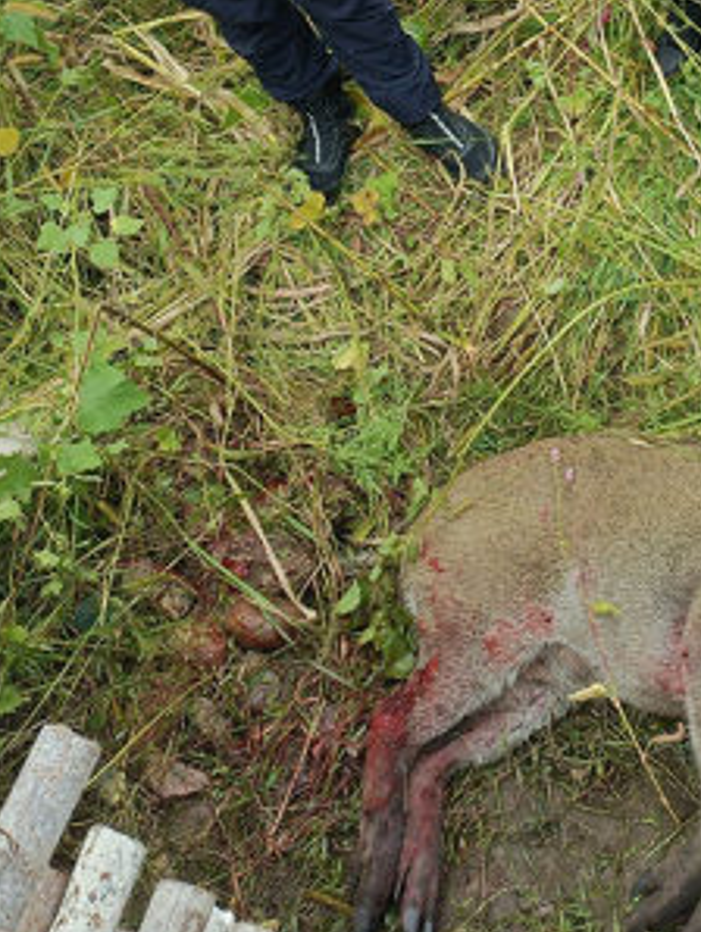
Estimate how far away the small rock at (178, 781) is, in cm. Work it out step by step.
Opposite edges: (150, 789), (208, 775)
Physical size: about 19.5 cm
Size in pixels = sqrt((208 - 150)^2 + (789 - 775)^2) = 60 px
Focal length: about 1380 px
Depth = focal length * physical size / size in pixels = 1380 * 19.5 / 60 = 448.5 cm
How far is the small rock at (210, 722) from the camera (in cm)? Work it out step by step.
Opposite edges: (192, 702), (230, 745)
Physical size: about 19.0 cm
Size in pixels = sqrt((230 - 192)^2 + (745 - 702)^2) = 57 px
Depth = focal length * physical size / size in pixels = 1380 * 19.0 / 57 = 460.0 cm
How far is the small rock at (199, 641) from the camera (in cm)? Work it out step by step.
Opposite edges: (171, 643), (228, 643)
Physical size: about 19.6 cm
Size in pixels = 228 - 171 = 57 px
Depth = focal length * physical size / size in pixels = 1380 * 19.6 / 57 = 474.5 cm
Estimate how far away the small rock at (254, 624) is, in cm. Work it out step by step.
Opposite edges: (226, 609), (283, 645)
Physical size: about 22.9 cm
Size in pixels = sqrt((283 - 226)^2 + (645 - 609)^2) = 67 px
Depth = focal length * physical size / size in pixels = 1380 * 22.9 / 67 = 471.7 cm
